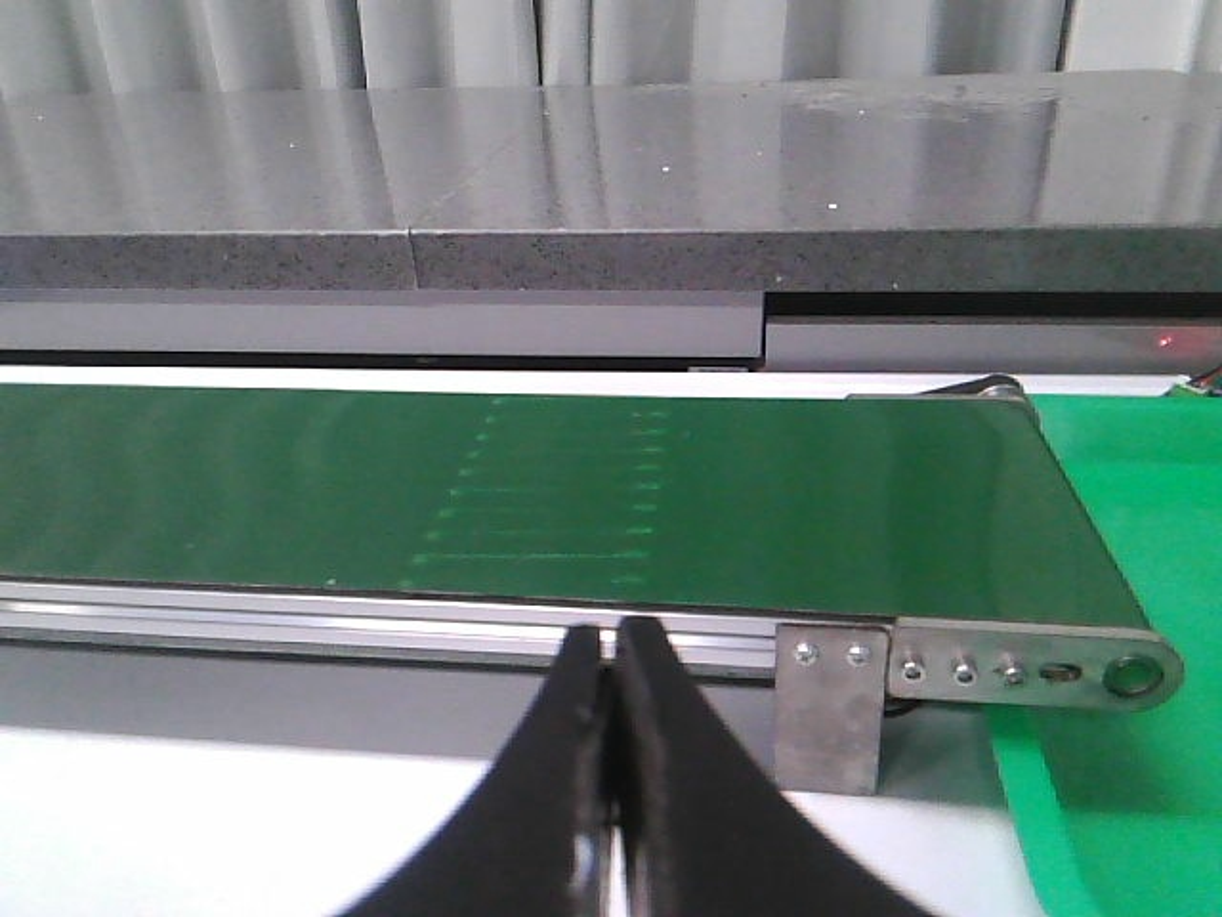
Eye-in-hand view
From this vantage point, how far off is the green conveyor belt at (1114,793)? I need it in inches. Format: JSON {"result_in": 12.2}
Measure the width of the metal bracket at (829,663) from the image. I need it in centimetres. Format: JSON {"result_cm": 3.3}
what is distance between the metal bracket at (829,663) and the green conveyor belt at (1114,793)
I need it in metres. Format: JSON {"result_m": 0.108}
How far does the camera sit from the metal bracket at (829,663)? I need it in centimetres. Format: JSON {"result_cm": 29.4}
